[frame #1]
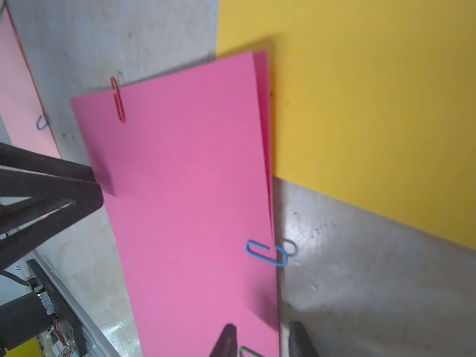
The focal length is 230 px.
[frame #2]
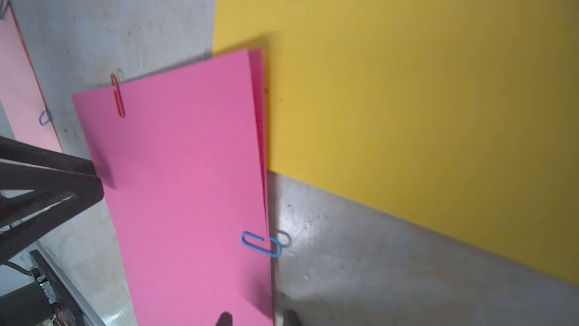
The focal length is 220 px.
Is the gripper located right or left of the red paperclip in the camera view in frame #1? Right
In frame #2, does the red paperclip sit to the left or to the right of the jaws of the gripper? Left
